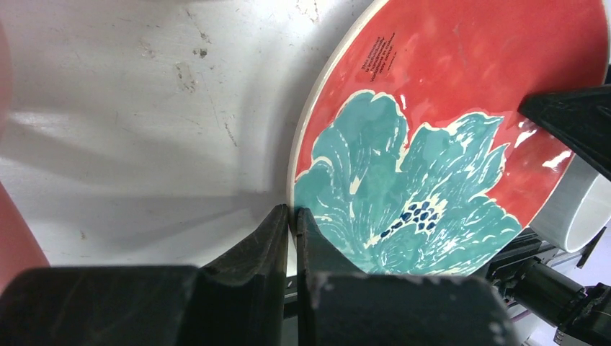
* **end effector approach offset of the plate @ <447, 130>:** 2.2in
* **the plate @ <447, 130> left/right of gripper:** Right
